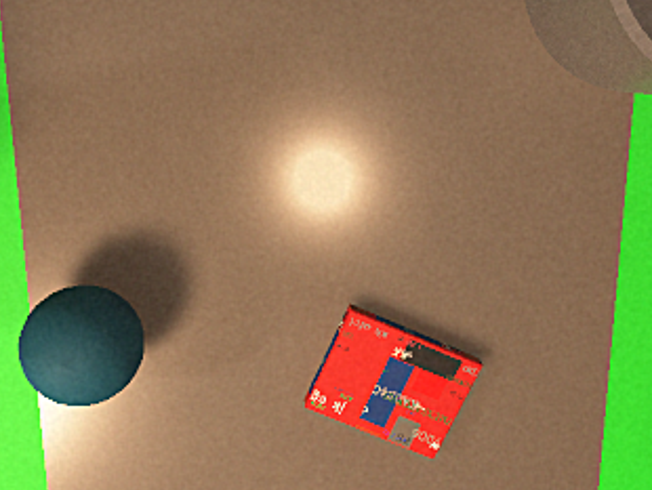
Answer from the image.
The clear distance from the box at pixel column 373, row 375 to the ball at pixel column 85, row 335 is 8.6 cm.
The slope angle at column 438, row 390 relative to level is 0°.
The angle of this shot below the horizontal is 77°.
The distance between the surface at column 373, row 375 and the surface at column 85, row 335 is 14.2 cm.
